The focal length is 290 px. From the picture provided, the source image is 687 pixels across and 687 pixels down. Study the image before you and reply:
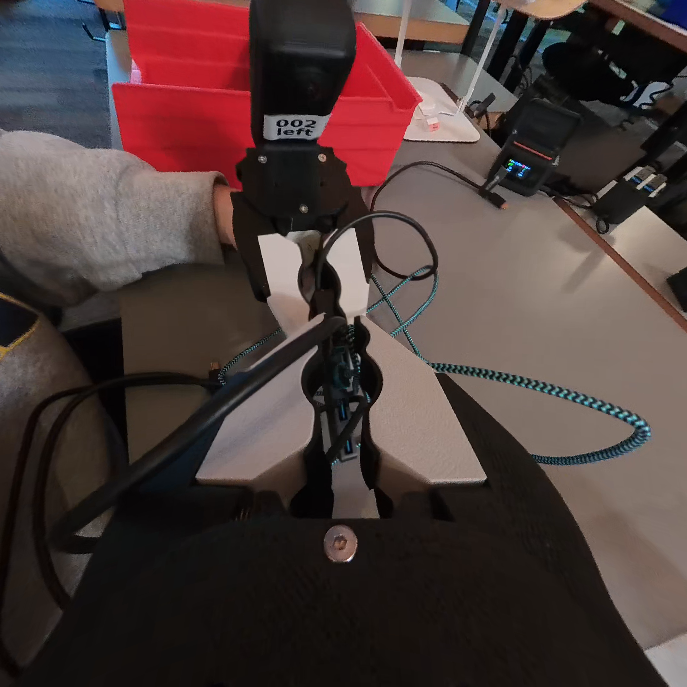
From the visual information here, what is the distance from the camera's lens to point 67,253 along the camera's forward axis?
22.4 centimetres

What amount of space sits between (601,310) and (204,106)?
1.529ft

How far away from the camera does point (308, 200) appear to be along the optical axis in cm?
19.1

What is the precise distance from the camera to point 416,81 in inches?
22.36

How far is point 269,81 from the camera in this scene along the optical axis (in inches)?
5.19

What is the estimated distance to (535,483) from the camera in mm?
63

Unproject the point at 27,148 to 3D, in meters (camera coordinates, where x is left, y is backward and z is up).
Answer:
(0.228, -0.208, 0.141)

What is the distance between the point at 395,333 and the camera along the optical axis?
27.6 cm

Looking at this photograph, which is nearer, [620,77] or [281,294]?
[281,294]

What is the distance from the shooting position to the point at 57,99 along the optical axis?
1537 millimetres

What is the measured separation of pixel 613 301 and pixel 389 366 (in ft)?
1.331

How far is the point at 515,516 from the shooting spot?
0.057 meters

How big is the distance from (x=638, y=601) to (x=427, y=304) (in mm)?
269

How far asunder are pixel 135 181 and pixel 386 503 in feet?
1.007

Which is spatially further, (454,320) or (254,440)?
(454,320)

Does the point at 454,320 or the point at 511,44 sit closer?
the point at 454,320

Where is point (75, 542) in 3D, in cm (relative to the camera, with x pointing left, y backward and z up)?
(12.3, -13.2, -9.1)

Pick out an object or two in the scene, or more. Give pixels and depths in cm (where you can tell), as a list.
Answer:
- grey sleeve (93, 208): 21.3 cm
- red bin (178, 122): 25.9 cm
- teal braided cable (539, 386)
- lit screen (519, 167): 41.0 cm
- silver usb hub (347, 446): 13.5 cm
